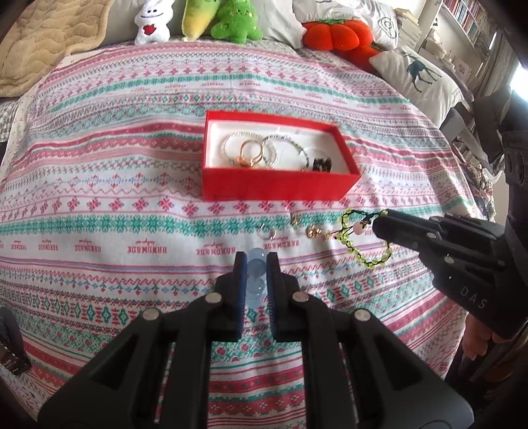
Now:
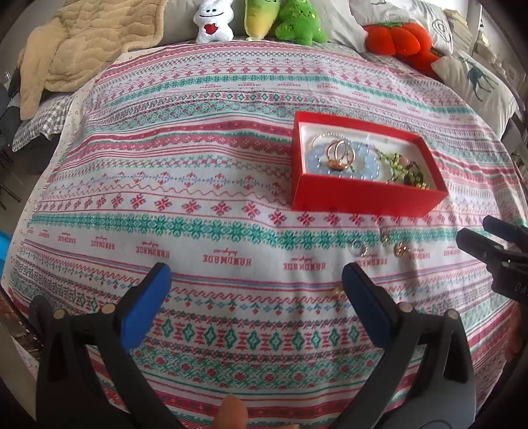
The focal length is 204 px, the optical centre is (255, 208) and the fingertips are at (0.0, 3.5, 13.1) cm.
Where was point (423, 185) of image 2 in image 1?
[331, 170]
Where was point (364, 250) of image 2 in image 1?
[273, 234]
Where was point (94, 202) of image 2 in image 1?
[39, 208]
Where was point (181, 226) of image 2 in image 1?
[108, 223]
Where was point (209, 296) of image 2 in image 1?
[136, 282]
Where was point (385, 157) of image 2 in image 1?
[300, 147]
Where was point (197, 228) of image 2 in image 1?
[121, 223]
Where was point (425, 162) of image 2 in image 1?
[338, 149]
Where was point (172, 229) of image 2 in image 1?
[101, 226]
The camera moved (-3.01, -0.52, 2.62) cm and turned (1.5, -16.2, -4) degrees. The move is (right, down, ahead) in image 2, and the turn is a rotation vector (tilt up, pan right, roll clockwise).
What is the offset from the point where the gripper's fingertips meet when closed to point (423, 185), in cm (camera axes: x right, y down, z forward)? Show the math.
In image 1: (331, 170)
Lens distortion: too large to triangulate
Depth ≈ 16.1 cm
Right of the camera ≈ 17.9 cm
Down from the camera ≈ -2.5 cm
Offset = (right, down, depth) − fingertips = (17.9, -2.5, 16.1) − (0.0, 3.5, 13.1) = (17.9, -6.0, 3.0) cm
Between the fingers? no
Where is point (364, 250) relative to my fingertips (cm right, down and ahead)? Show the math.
In image 1: (273, 234)
Lens distortion: too large to triangulate
Depth ≈ 17.9 cm
Right of the camera ≈ 10.8 cm
Down from the camera ≈ 4.2 cm
Offset = (right, down, depth) − fingertips = (10.8, 4.2, 17.9) − (0.0, 3.5, 13.1) = (10.8, 0.7, 4.8) cm
Between the fingers? no
